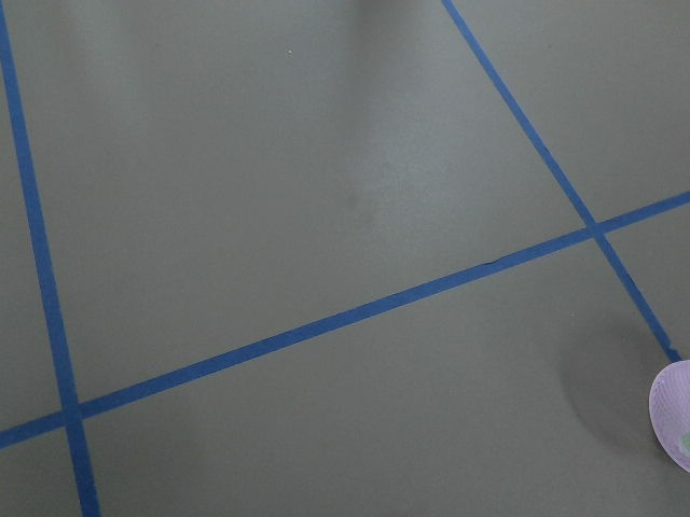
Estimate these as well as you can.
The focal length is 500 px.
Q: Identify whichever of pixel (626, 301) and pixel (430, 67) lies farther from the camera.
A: Pixel (430, 67).
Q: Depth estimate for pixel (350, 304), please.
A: Around 14.2 inches.
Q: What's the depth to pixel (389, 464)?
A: Around 12.6 inches.
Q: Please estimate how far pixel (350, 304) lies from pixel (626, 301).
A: Around 8.4 inches.
